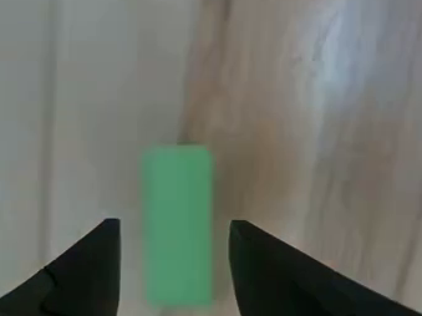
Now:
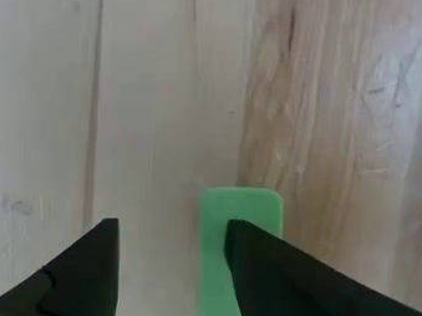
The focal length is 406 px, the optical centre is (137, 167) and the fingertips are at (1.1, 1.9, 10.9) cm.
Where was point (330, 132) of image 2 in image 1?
[257, 98]
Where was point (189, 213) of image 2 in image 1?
[137, 167]
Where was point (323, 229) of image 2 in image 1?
[250, 182]
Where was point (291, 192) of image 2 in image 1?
[225, 148]
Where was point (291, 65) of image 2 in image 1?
[227, 37]
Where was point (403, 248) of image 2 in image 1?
[314, 198]
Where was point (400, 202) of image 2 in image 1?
[314, 159]
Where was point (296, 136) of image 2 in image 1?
[230, 99]
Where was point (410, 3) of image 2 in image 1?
out of view
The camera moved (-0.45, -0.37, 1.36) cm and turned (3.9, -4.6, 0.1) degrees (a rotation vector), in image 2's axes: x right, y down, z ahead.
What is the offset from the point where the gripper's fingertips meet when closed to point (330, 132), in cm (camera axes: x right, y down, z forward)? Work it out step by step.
Same point in image 1: (257, 98)
Lens distortion: small
Without the rotation = (257, 98) rotated by (-3.9, 4.6, -0.1) degrees = (292, 124)
Shift in x = 292 - 330 = -38 px
Pixels from centre = 292 - 137 = 155 px
Depth = (focal length * move right - pixels from centre * move ahead) / shift = (406 * (-0.45) - 155 * 1.36) / (-38) = (-182.7 - 210.8) / (-38) = -393.5 / (-38) = 10.4 cm
Right of the camera = (x - centre x) * depth / focal length = (330 - 137) * 10.4 / 406 = 4.9 cm
Down from the camera = (y - centre y) * depth / focal length = (132 - 167) * 10.4 / 406 = -0.9 cm
Offset = (right, down, depth) - fingertips = (4.9, -0.9, 10.4) - (1.1, 1.9, 10.9) = (3.8, -2.8, -0.5) cm
Would the fingertips close on that exact spot? no
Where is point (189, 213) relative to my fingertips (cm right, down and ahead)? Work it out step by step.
Same point in image 1: (137, 167)
Lens distortion: small
Without the rotation = (137, 167) rotated by (-3.9, 4.6, -0.1) degrees = (170, 195)
Shift in x = 170 - 189 = -19 px
Pixels from centre = 170 - 137 = 33 px
Depth = (focal length * move right - pixels from centre * move ahead) / shift = (406 * (-0.45) - 33 * 1.36) / (-19) = (-182.7 - 44.88) / (-19) = -227.58 / (-19) = 12.0 cm
Right of the camera = (x - centre x) * depth / focal length = (189 - 137) * 12.0 / 406 = 1.5 cm
Down from the camera = (y - centre y) * depth / focal length = (213 - 167) * 12.0 / 406 = 1.4 cm
Offset = (right, down, depth) - fingertips = (1.5, 1.4, 12.0) - (1.1, 1.9, 10.9) = (0.4, -0.5, 1.1) cm
Would the fingertips close on that exact spot? maybe
